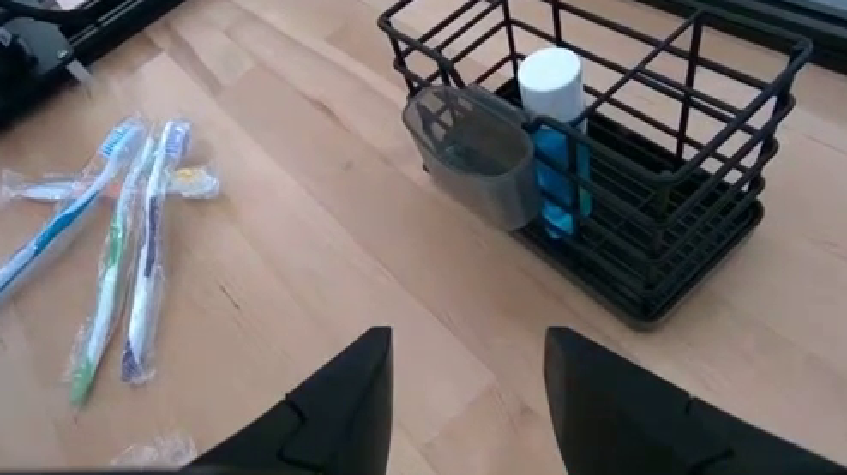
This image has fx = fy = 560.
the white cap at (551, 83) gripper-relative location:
35 millimetres right; 44 millimetres up; 109 millimetres forward.
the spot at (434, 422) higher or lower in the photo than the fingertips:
Lower.
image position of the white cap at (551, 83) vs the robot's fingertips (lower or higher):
Higher.
